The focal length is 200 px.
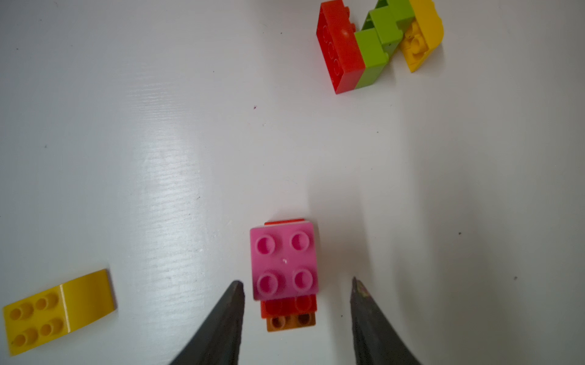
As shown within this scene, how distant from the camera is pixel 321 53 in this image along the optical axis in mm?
195

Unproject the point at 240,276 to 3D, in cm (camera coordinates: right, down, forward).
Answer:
(-4.4, 7.3, 16.5)

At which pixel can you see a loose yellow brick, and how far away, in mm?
[60, 311], 140 mm

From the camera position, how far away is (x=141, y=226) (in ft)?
0.543

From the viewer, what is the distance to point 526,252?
0.599 ft

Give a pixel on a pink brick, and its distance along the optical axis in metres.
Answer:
(285, 265), 0.116 metres

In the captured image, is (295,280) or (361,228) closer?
(295,280)

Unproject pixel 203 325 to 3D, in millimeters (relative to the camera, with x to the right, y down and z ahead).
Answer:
(-31, 47, 70)

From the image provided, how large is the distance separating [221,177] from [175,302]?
98mm

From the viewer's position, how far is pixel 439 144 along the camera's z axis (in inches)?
7.50

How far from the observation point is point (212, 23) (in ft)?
0.629

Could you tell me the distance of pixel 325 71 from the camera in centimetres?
19.3

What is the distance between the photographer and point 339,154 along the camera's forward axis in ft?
0.601

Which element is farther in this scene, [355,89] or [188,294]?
[355,89]

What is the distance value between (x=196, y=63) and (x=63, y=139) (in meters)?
0.124

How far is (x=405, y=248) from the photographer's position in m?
0.176

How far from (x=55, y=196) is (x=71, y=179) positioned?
16 mm

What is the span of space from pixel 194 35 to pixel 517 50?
0.323 metres
